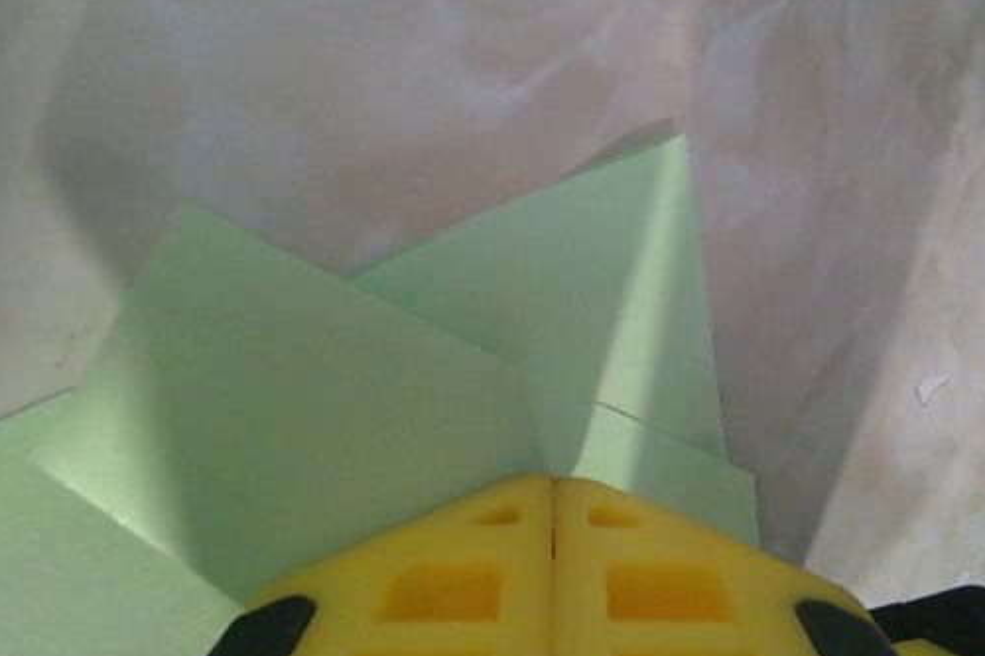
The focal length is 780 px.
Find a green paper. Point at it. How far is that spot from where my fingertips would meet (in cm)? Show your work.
Where the fingertips would meet: at (553, 518), depth ≈ 9.4 cm
Green paper: at (268, 416), depth ≈ 7.0 cm
Ahead = object depth - fingertip depth = 7.0 - 9.4 = -2.4 cm
Right of the fingertips ≈ -2.6 cm
Down from the fingertips ≈ -1.8 cm
Straight-line distance = √(ahead² + right² + down²) = √((-2.4)² + (-2.6)² + (-1.8)²) = 4.0 cm
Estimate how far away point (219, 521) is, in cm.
6.8
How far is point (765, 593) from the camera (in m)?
0.066
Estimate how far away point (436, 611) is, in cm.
7.3
